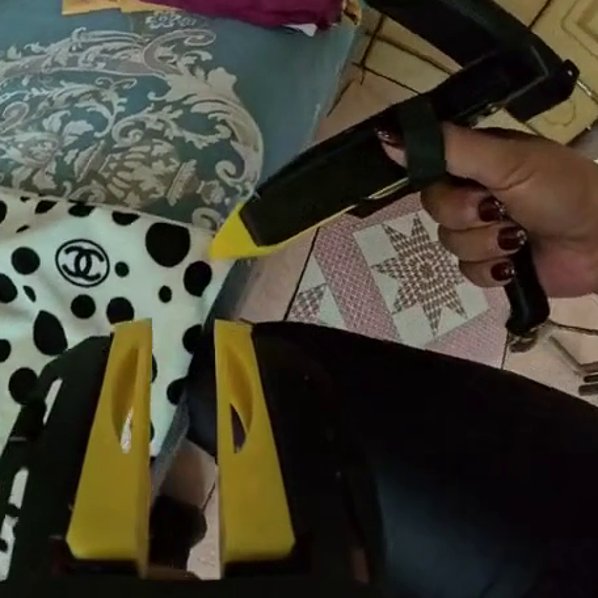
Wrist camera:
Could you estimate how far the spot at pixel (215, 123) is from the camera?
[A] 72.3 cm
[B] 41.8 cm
[B] 41.8 cm
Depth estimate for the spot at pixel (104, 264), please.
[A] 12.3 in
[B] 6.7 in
[A] 12.3 in
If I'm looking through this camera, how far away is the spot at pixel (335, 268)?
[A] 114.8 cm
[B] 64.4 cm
[A] 114.8 cm
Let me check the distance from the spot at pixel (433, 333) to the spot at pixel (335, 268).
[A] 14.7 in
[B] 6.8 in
[A] 14.7 in
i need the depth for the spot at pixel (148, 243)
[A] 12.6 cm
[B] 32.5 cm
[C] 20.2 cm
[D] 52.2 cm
[B] 32.5 cm
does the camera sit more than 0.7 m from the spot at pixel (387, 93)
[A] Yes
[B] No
[A] Yes
